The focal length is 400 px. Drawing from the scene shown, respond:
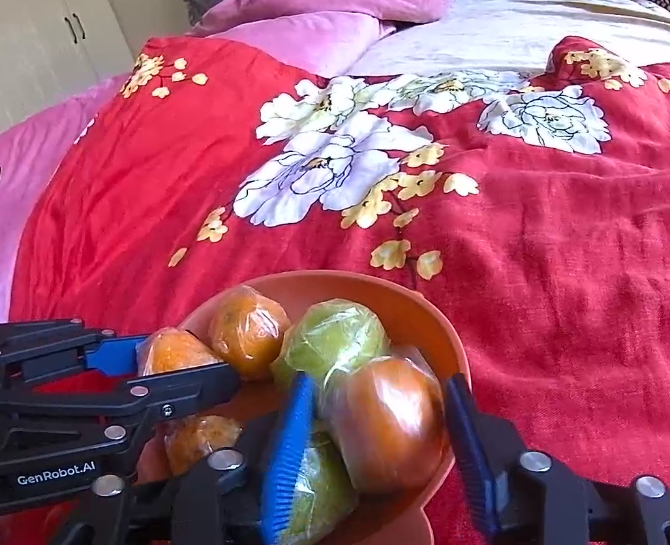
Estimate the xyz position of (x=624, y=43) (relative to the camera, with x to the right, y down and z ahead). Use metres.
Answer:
(0.443, -0.374, 0.433)

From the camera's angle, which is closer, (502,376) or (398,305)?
(502,376)

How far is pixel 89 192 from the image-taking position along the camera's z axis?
325 mm

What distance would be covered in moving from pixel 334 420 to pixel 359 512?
3.3 cm

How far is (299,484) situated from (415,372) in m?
0.049

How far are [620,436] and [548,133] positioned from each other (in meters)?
0.214

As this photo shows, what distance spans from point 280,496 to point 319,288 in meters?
0.123

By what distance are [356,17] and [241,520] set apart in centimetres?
83.8

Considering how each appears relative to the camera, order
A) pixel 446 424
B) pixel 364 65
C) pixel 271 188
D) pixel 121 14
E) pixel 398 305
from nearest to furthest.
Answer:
pixel 446 424
pixel 398 305
pixel 271 188
pixel 364 65
pixel 121 14

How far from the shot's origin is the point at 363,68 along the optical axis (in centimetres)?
58.6

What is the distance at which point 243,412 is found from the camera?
0.544 ft

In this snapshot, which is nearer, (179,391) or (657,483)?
(657,483)

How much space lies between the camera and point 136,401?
0.397 feet

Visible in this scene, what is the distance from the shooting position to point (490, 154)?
0.230 m

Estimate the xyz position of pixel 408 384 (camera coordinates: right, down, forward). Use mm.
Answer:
(21, 32, 111)

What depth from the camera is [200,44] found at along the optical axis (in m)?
0.415

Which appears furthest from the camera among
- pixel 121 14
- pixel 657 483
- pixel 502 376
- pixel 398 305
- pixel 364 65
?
pixel 121 14

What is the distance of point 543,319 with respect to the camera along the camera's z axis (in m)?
0.146

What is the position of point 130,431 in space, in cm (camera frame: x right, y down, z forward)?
(-6.6, 4.9, 10.7)

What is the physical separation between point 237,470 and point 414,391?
0.184 ft

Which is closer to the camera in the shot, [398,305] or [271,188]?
[398,305]

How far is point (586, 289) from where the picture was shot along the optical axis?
14.4 cm

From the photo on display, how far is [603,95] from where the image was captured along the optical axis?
0.801 ft
